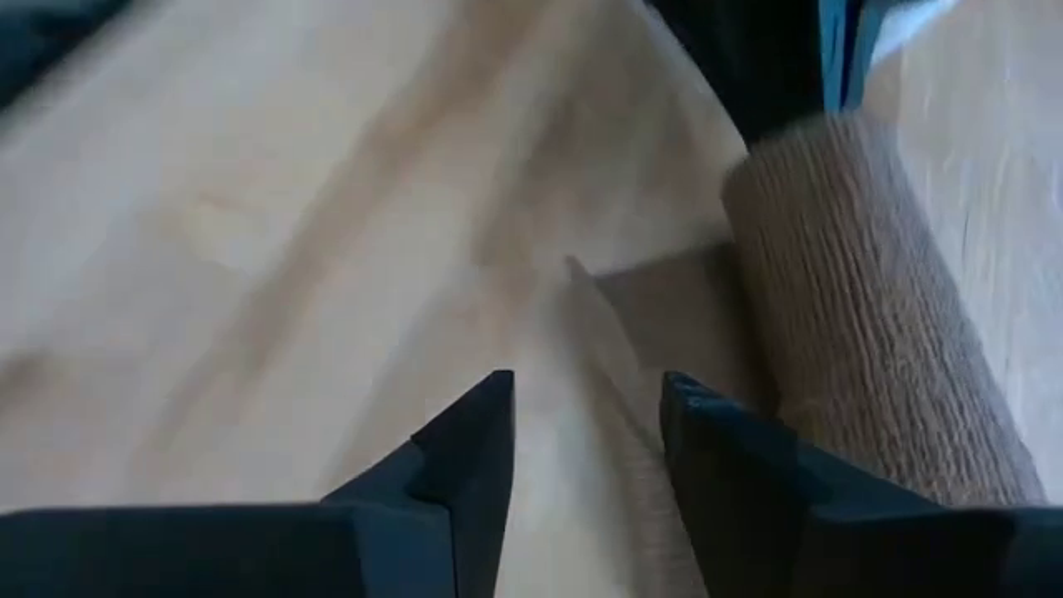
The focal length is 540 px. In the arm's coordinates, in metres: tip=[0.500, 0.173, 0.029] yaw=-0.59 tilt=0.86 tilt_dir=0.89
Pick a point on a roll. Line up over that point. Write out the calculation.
Roll: pixel (856, 316)
Where the gripper would land: (568, 435)
Error right in the picture: about 0.062 m
Error up in the picture: about 0.020 m
Picture right, in the arm's axes = (cos(yaw), sin(yaw)) = (cos(-0.59), sin(-0.59)) = (0.831, -0.556)
Picture up, in the arm's axes = (-sin(yaw), cos(yaw)) = (0.556, 0.831)
Move = error right * picture right + error up * picture up = 0.062 * (0.831, -0.556) + 0.020 * (0.556, 0.831) = (0.063, -0.018) m
Goal = tip + move = (0.500, 0.173) + (0.063, -0.018) = (0.563, 0.155) m
Distance to move = sqrt(0.063^2 + (-0.018)^2) = 0.066 m
Lined up before the move (within 0.02 m)? 0.066 >= 0.02, so no
